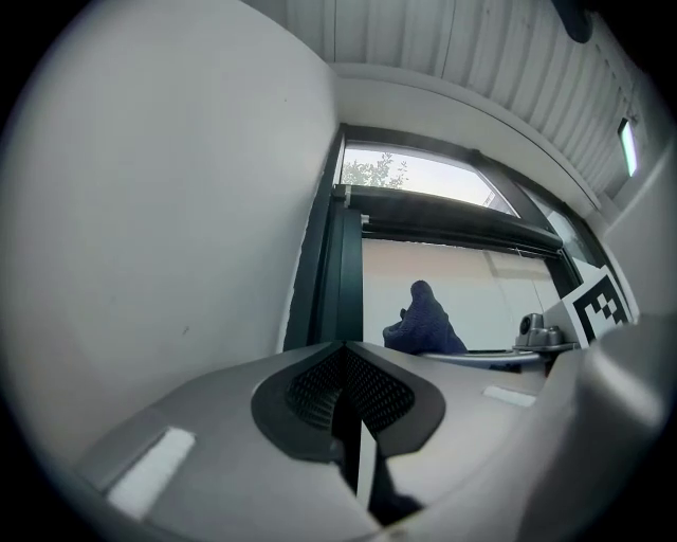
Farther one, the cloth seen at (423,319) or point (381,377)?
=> cloth seen at (423,319)
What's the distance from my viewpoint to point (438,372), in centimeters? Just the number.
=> 6.1
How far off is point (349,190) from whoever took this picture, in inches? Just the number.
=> 12.0
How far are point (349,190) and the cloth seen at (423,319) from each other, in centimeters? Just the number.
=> 27.9
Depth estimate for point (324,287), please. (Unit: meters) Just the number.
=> 0.226
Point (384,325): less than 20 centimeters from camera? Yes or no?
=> No.
